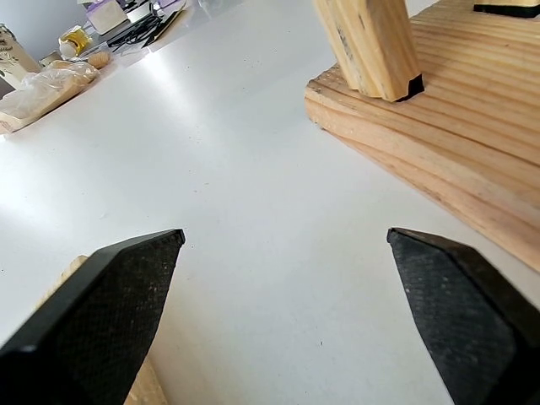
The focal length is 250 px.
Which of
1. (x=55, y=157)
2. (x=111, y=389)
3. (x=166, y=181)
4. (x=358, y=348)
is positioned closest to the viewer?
(x=111, y=389)

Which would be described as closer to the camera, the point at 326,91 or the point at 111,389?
the point at 111,389

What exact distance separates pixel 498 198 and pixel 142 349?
0.127 metres

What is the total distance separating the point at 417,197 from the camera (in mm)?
126

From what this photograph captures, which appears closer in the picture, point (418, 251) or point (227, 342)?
point (418, 251)

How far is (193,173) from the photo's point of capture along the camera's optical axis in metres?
0.201

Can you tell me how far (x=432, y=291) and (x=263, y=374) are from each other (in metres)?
0.071

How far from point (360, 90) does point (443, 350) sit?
12.6 centimetres

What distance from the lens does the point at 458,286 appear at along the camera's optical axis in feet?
0.199

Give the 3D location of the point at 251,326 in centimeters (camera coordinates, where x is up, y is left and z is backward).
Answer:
(-4.8, 1.2, -11.5)

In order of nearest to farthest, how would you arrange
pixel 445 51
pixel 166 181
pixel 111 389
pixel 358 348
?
pixel 111 389 < pixel 358 348 < pixel 445 51 < pixel 166 181

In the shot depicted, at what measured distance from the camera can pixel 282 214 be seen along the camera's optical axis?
0.148 metres

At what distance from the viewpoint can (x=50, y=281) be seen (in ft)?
0.577

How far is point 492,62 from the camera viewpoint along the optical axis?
0.130 meters

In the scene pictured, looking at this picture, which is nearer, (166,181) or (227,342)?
(227,342)

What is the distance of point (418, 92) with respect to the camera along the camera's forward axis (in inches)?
5.03

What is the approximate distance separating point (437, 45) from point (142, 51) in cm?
59.9

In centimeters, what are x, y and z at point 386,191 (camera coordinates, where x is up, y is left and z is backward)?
(1.5, -5.7, -13.4)

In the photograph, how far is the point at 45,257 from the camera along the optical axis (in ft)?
0.636

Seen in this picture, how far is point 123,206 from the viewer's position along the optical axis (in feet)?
0.665

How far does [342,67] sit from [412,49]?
0.115 feet

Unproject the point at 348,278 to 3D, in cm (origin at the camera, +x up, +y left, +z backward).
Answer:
(-2.6, -3.2, -11.4)

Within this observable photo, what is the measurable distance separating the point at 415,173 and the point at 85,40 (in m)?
0.998
